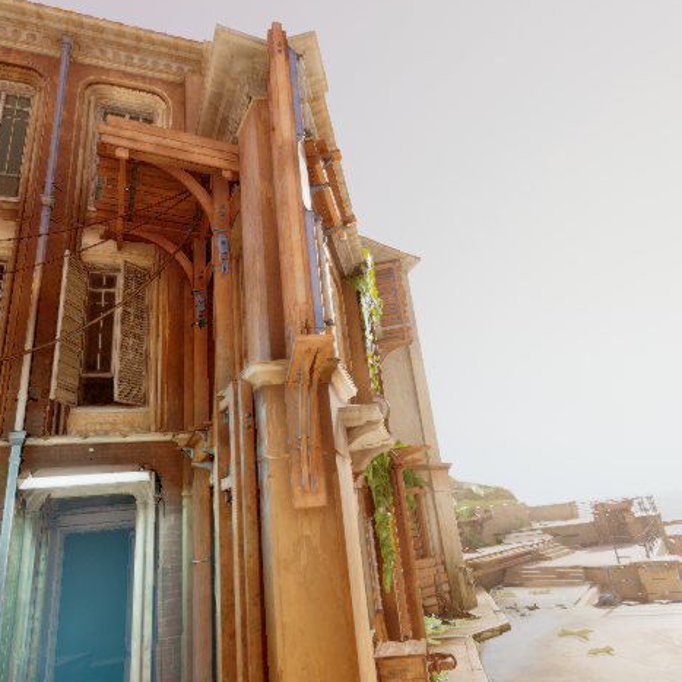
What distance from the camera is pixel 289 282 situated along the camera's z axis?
14.8 ft

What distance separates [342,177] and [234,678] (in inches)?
302

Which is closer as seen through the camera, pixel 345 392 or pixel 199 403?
pixel 345 392

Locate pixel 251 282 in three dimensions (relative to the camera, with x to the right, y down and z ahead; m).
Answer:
(-1.10, -0.71, 5.76)

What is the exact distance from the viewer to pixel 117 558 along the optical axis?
1302cm

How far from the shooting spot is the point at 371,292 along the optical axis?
41.0 feet

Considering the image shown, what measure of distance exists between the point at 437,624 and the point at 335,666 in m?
10.4

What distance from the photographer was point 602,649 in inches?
385

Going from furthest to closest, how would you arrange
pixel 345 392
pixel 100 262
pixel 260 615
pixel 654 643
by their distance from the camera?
pixel 654 643
pixel 100 262
pixel 345 392
pixel 260 615

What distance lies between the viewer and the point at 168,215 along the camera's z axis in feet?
26.4

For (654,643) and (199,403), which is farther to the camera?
(654,643)

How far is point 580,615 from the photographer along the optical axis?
42.9 feet

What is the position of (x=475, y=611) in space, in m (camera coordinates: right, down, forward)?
(4.11, 8.30, 14.17)

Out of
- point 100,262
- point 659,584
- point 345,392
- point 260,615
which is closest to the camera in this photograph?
point 260,615

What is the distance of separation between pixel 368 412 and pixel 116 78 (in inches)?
359

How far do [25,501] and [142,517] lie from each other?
1599 millimetres

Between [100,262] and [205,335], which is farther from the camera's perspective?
[100,262]

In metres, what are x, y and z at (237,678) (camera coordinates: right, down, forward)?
(-1.00, 3.25, 4.38)

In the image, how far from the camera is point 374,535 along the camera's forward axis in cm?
920

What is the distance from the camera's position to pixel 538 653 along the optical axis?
1016 cm

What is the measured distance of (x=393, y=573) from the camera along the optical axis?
30.9 feet

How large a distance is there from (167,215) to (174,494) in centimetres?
463

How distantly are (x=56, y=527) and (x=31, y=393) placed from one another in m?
3.00
